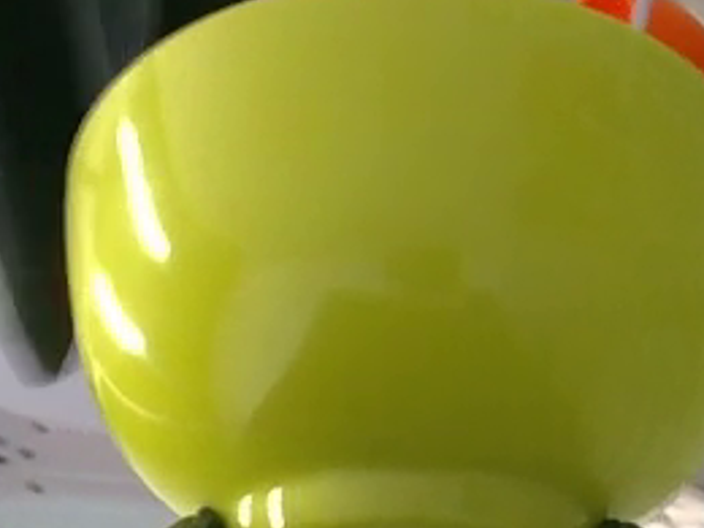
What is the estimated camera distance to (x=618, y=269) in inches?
5.10

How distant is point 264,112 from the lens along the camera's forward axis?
13.1cm

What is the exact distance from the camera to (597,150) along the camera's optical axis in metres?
0.130

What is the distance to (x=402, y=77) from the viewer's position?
0.422 feet

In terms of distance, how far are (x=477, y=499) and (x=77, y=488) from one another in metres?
0.430

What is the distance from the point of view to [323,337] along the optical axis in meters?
0.126

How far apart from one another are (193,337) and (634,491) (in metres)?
0.062

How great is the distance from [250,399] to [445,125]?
1.58 inches

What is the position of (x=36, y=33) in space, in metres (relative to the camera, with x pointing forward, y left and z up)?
(0.205, 0.057, 0.041)

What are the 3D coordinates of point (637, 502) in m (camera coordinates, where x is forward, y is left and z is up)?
(0.144, -0.040, -0.033)

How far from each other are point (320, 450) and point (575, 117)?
51 millimetres

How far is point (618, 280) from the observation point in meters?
0.129

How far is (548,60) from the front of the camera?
0.131m

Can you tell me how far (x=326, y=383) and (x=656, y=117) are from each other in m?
0.053

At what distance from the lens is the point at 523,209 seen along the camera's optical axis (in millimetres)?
126

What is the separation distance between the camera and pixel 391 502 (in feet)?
0.419

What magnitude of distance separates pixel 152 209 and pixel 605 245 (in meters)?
0.055

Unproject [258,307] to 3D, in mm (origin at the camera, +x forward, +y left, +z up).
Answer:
(127, 11, -5)
